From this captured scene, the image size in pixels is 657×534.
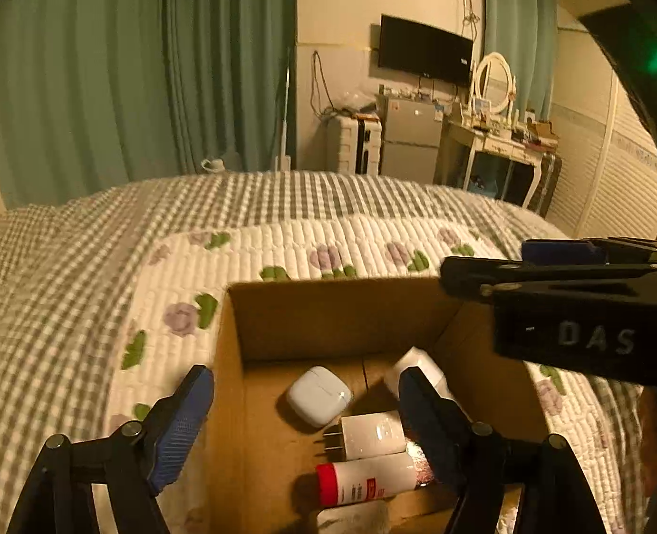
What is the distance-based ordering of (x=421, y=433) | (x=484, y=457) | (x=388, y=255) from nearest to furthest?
1. (x=484, y=457)
2. (x=421, y=433)
3. (x=388, y=255)

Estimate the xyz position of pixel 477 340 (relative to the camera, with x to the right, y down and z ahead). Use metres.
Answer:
(0.139, 0.064, 0.240)

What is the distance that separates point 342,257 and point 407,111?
1.666 meters

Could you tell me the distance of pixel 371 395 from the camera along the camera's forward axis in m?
0.262

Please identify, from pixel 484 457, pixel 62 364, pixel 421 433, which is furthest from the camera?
pixel 62 364

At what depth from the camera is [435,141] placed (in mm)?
1794

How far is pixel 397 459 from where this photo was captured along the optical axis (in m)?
0.194

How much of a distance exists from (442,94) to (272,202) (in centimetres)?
212.8

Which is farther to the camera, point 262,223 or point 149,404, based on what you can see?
point 262,223

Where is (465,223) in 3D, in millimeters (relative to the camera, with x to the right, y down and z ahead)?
(262, -86, 511)

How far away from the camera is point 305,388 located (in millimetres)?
240

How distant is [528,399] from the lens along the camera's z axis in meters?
0.166

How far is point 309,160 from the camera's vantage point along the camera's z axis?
2145mm

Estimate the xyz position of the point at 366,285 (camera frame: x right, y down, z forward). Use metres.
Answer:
(0.030, 0.014, 0.227)

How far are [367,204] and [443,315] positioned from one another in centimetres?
28.0

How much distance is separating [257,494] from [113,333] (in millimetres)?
225

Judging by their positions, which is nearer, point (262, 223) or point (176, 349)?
point (176, 349)

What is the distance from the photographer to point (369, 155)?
175.8 cm

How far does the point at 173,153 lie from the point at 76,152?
1.128m

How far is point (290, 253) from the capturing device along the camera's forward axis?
391mm

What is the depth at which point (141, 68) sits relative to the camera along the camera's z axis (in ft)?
3.962

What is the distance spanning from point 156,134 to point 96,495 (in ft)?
6.684

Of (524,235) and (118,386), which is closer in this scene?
(118,386)
